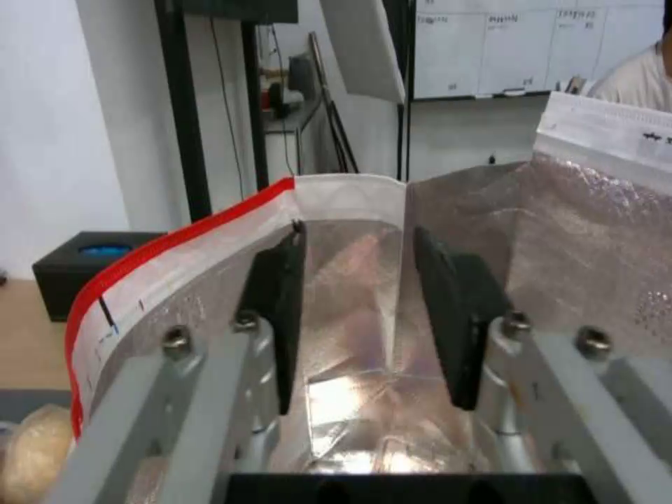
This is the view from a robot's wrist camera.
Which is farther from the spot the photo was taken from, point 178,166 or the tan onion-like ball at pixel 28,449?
Point 178,166
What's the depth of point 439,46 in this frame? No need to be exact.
237 centimeters
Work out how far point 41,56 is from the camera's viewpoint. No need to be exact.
63 centimeters
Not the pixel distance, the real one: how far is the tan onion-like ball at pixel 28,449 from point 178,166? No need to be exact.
62 centimeters
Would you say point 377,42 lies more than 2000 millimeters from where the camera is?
No
